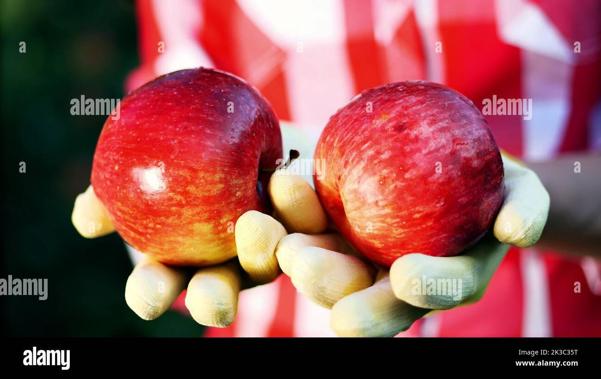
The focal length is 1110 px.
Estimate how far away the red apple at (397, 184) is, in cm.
43.1
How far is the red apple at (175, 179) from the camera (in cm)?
44.3
